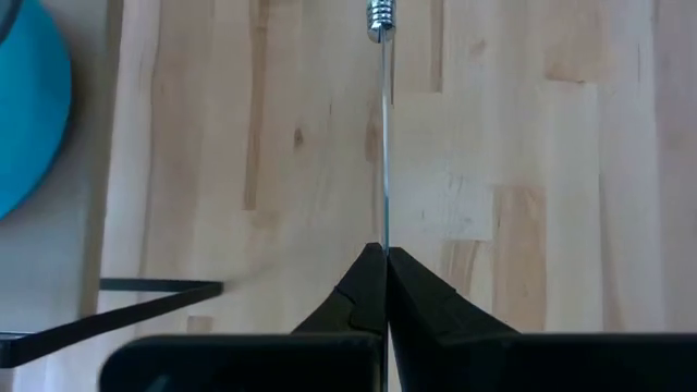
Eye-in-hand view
What is the direct line distance between pixel (105,268) and the silver collar at pixel (379,16) (mm)? Digits only. Answer: 340
I need to know if the silver collar at pixel (379,16) is closer than 50 millimeters to the camera. Answer: No.
How much distance separates the camera from pixel (530,258) (mm)? Digits only. Answer: 292
distance pixel (78,357) and pixel (303,162)
In mm, please. Digits only. Answer: 270
Camera-to-pixel (303,162) range (mm)? Digits only. Answer: 317
Estimate the true distance between pixel (294,131) and pixel (206,110). In mm, please. Digits only. Answer: 88
